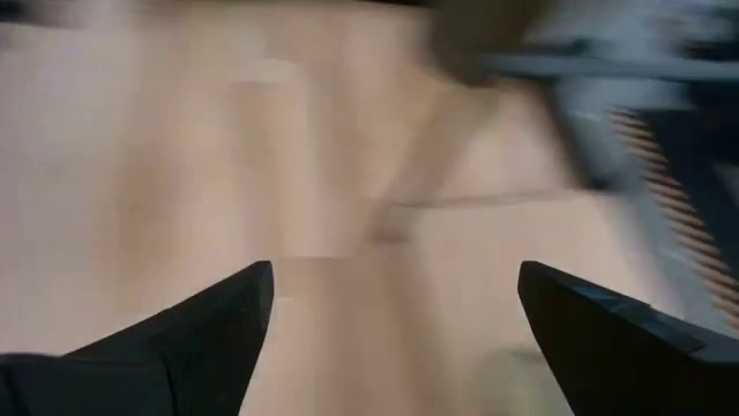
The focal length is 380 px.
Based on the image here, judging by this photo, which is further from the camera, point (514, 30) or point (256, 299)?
point (514, 30)

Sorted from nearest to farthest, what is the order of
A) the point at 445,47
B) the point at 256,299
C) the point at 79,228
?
the point at 256,299 → the point at 79,228 → the point at 445,47

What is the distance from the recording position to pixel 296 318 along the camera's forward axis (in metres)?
0.26

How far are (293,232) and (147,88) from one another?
0.18 m

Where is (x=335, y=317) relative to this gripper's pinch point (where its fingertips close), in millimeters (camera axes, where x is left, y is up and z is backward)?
(34, -59, -160)

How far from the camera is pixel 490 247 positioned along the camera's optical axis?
0.881 feet

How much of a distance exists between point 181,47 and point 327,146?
0.17 meters

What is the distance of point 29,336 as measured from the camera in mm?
223

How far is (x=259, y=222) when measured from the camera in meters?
0.29

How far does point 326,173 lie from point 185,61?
0.17 metres

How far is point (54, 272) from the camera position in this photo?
0.792ft

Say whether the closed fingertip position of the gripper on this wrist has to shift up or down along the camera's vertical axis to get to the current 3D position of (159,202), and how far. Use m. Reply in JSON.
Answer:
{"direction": "up", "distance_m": 0.024}

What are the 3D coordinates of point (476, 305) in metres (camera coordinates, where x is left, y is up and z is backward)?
(-0.072, -0.063, -0.247)

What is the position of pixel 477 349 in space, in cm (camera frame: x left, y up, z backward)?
(-6.9, -8.8, -23.4)

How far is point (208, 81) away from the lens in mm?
335

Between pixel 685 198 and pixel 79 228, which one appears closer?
pixel 79 228

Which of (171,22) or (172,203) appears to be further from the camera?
(171,22)

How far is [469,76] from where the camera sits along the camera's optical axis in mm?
392

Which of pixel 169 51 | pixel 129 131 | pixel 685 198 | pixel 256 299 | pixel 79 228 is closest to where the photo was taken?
pixel 256 299

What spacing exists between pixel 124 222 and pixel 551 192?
0.37 metres

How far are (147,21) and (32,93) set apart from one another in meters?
0.12

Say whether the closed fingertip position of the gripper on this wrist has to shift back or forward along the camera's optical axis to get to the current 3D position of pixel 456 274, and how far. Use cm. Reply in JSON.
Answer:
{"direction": "forward", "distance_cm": 14.5}

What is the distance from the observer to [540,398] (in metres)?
0.23

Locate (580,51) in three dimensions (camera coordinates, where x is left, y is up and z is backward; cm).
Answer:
(-25.0, 18.6, -43.5)

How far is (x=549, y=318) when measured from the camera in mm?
92

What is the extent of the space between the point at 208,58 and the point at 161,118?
7.9 cm

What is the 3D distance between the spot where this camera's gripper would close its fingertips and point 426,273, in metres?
0.15
